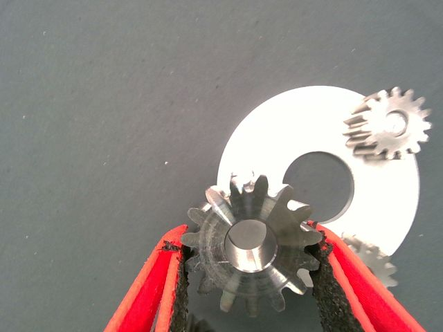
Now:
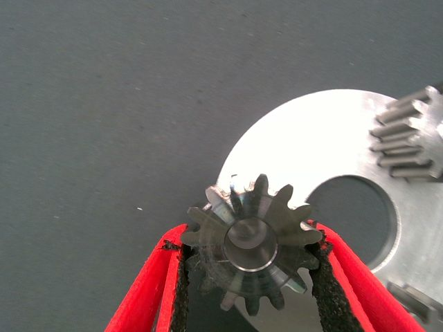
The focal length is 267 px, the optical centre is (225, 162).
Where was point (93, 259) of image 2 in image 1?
[130, 197]
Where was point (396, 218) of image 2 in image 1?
[355, 186]
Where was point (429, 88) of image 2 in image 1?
[382, 91]
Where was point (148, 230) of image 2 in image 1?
[171, 179]
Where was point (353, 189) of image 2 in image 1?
[326, 162]
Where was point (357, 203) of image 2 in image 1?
[328, 172]
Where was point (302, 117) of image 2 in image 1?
[293, 105]
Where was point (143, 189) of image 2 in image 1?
[170, 148]
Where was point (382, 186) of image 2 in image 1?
[346, 161]
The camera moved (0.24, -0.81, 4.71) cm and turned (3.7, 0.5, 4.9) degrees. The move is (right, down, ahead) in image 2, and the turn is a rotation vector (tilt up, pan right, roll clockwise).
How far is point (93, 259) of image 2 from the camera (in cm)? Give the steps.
Match in image 1: (130, 197)
Lens distortion: small
With the camera's turn undone = (130, 197) rotated by (-3.7, -0.5, -4.9) degrees = (130, 223)
Parallax in x = 130 - 93 = 37 px
Pixels from centre = 130 - 225 = -95 px
Depth = (focal length * move right - pixels from centre * move ahead) / parallax = (267 * 0.24 - (-95) * 4.71) / 37 = (64.08 - (-447.45)) / 37 = 511.53 / 37 = 13.8 cm
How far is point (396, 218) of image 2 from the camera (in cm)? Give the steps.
Match in image 1: (355, 186)
Lens distortion: small
With the camera's turn undone = (355, 186) rotated by (-3.7, -0.5, -4.9) degrees = (355, 192)
Parallax in x = 355 - 396 = -41 px
Pixels from centre = 355 - 225 = 130 px
Depth = (focal length * move right - pixels from centre * move ahead) / parallax = (267 * 0.24 - 130 * 4.71) / (-41) = (64.08 - 612.3) / (-41) = -548.22 / (-41) = 13.4 cm
